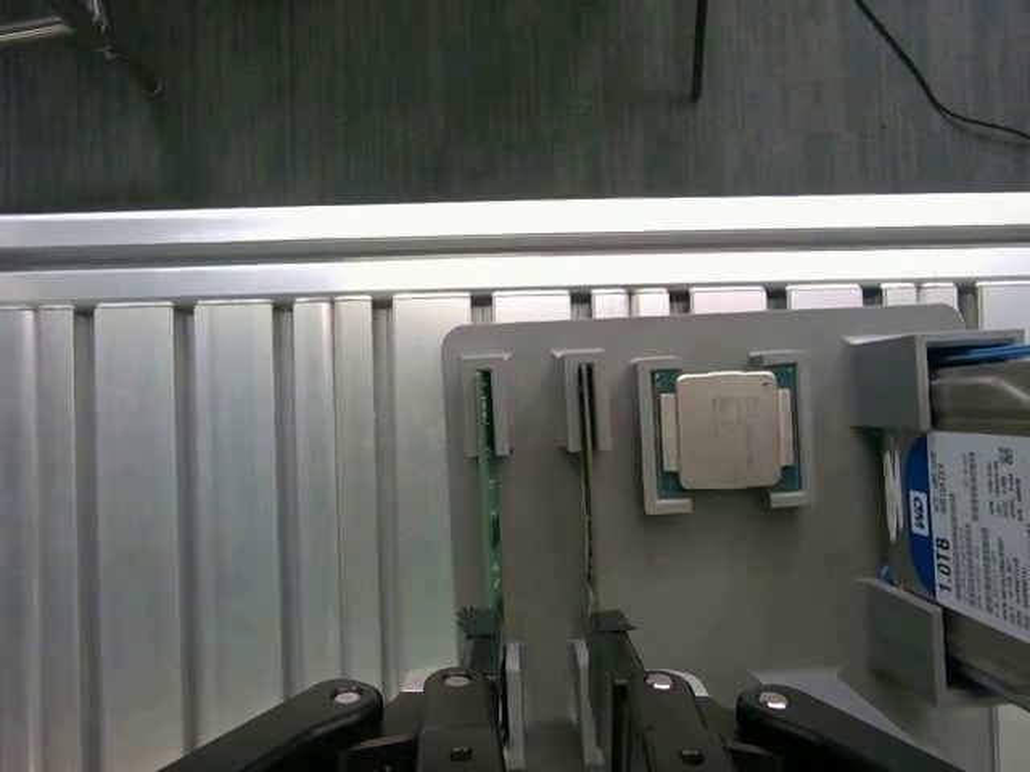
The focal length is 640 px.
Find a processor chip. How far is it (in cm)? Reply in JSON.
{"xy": [728, 410], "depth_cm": 23.3}
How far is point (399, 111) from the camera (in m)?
1.091
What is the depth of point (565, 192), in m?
1.095
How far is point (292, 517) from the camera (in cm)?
25.0
